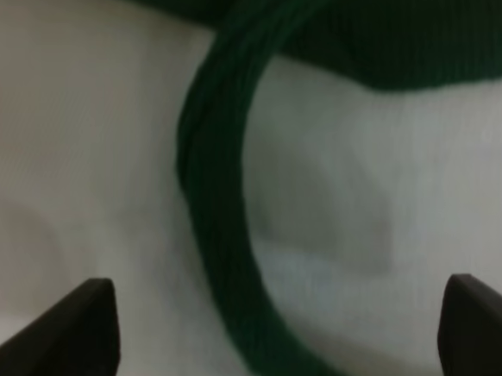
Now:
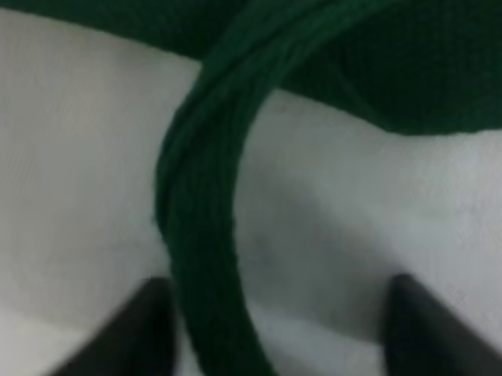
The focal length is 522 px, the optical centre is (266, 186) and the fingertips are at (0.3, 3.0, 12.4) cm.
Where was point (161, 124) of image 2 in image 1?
[187, 83]
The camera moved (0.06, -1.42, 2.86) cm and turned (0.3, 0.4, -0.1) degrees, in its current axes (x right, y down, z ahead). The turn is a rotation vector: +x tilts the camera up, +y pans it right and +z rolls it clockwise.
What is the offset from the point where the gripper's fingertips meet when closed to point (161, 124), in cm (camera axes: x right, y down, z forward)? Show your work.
Same point in image 1: (187, 83)
Lens distortion: small
Without the rotation = (187, 83) rotated by (-0.3, -0.4, 0.1) degrees = (184, 86)
Parallax in y = 86 − 124 = -38 px
Pixels from centre = 86 − 186 = -100 px
Depth = (focal length × move down − pixels from centre × move ahead) / parallax = (522 × (-1.42) − (-100) × 2.86) / (-38) = (-741.24 − (-286)) / (-38) = -455.24 / (-38) = 12.0 cm
Right of the camera = (x − centre x) × depth / focal length = (161 − 266) × 12.0 / 522 = -2.4 cm
Down from the camera = (y − centre y) × depth / focal length = (124 − 186) × 12.0 / 522 = -1.4 cm
From the fingertips = (right, down, depth) − fingertips = (-2.4, -1.4, 12.0) − (0.3, 3.0, 12.4) = (-2.7, -4.4, -0.4) cm
Between the fingers? no
